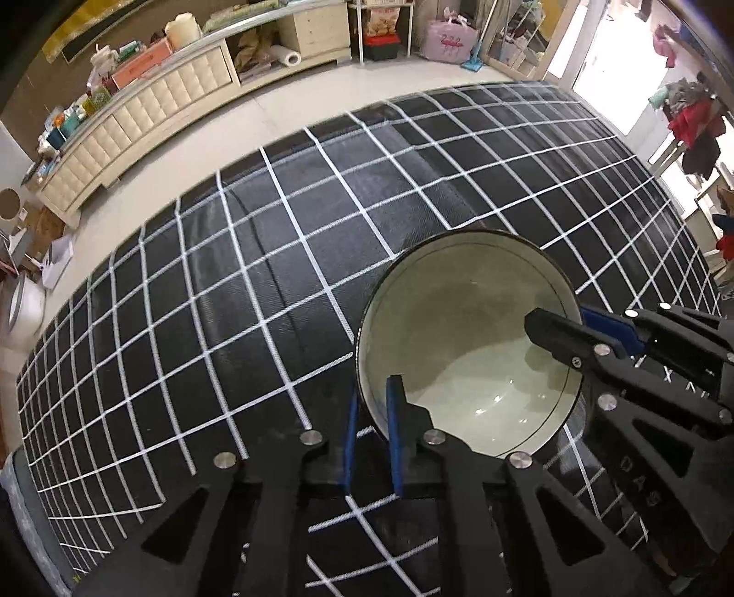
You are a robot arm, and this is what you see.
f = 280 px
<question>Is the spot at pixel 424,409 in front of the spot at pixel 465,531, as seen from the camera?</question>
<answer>nope</answer>
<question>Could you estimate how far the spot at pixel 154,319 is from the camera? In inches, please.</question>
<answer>about 7.3 in</answer>
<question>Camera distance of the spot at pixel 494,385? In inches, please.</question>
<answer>about 5.1 in</answer>
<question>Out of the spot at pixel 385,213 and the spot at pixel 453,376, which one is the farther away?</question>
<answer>the spot at pixel 385,213</answer>
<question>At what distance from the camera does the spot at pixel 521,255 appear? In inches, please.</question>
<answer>about 4.3 in</answer>
